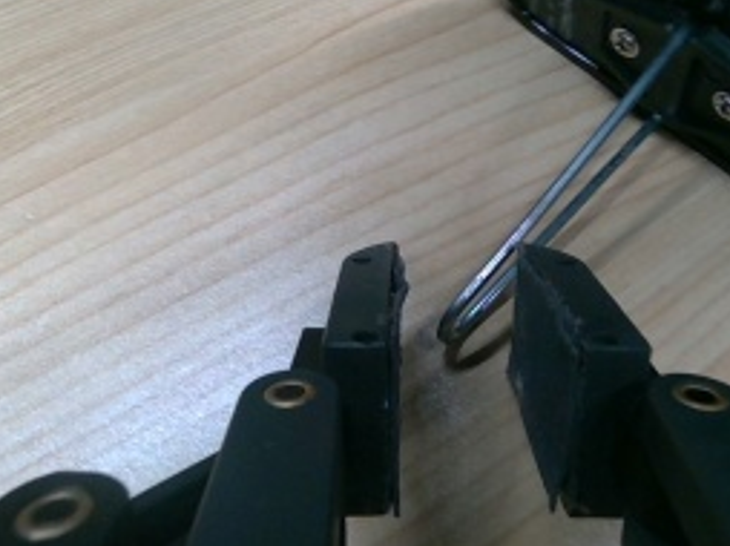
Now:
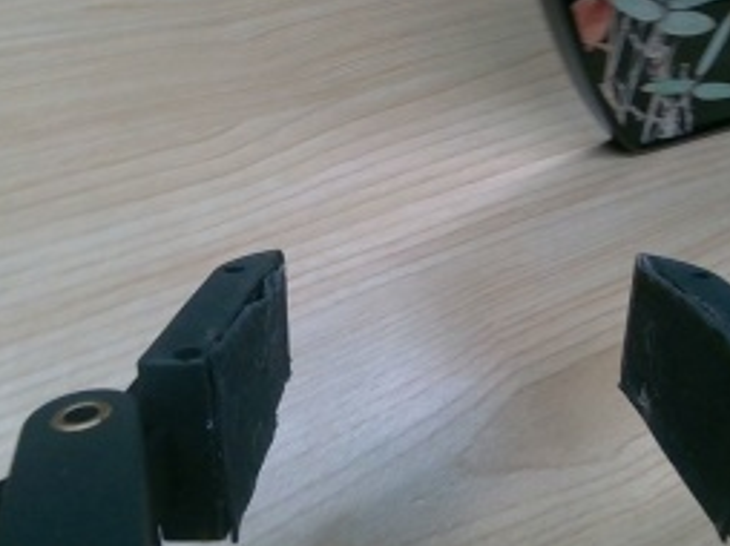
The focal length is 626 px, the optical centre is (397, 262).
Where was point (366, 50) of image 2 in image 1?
[67, 57]
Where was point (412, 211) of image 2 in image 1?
[76, 370]
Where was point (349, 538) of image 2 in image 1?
out of view
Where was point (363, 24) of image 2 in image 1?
[73, 10]
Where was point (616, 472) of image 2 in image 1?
out of view
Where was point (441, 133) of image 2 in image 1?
[151, 206]
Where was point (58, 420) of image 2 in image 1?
on the gripper
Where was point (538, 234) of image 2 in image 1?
hidden
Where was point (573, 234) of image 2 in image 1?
hidden
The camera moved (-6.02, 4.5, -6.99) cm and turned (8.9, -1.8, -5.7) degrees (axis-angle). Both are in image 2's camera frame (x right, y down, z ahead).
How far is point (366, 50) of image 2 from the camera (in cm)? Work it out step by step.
Match in image 1: (67, 57)
Lens distortion: small
With the camera's turn undone = (67, 57) rotated by (-8.9, 1.8, 5.7) degrees = (120, 134)
Disparity in x = 120 - 366 = -246 px
Pixels from centre = 120 - 397 = -277 px
Depth = (focal length * move right - pixels from centre * move ahead) / disparity = (626 * (-6.02) - (-277) * (-6.99)) / (-246) = (-3768.52 - 1936.23) / (-246) = -5704.75 / (-246) = 23.2 cm
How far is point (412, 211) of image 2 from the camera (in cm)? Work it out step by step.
Match in image 1: (76, 370)
Lens distortion: small
With the camera's turn undone = (76, 370) rotated by (-8.9, 1.8, 5.7) degrees = (75, 438)
Disparity in x = 75 - 412 = -337 px
Pixels from centre = 75 - 397 = -322 px
Depth = (focal length * move right - pixels from centre * move ahead) / disparity = (626 * (-6.02) - (-322) * (-6.99)) / (-337) = (-3768.52 - 2250.78) / (-337) = -6019.3 / (-337) = 17.9 cm
